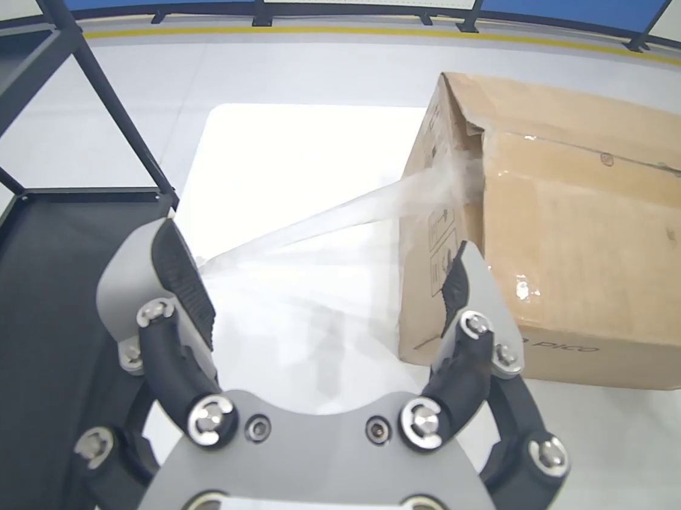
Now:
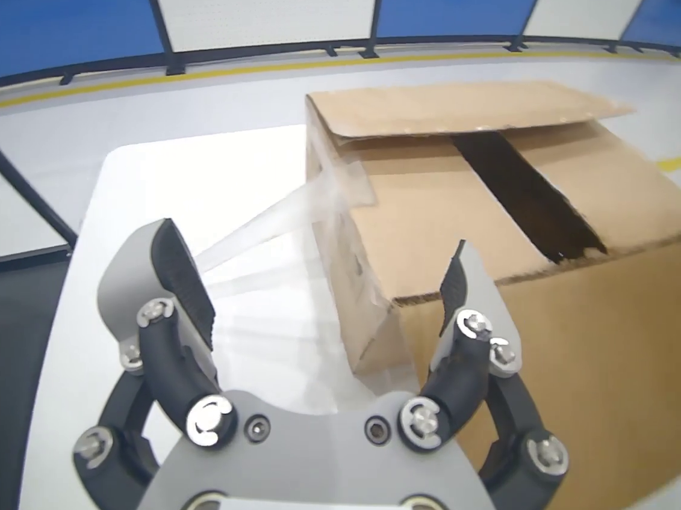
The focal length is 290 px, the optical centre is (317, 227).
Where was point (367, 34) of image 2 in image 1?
[470, 5]
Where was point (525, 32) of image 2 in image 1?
[651, 31]
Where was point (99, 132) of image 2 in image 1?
[184, 77]
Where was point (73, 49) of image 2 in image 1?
out of view
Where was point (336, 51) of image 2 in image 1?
[431, 19]
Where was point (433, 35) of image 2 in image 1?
[545, 17]
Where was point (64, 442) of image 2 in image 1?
hidden
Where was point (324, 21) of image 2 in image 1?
out of view
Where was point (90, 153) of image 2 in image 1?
[174, 96]
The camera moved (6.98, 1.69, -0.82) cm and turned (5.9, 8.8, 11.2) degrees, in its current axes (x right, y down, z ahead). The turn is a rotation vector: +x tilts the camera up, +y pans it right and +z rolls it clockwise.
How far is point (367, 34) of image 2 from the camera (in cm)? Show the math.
In image 1: (470, 5)
Lens distortion: too large to triangulate
Depth by eye ≈ 220.2 cm
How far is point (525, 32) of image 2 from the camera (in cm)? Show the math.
In image 1: (651, 31)
Lens distortion: too large to triangulate
Depth by eye ≈ 244.9 cm
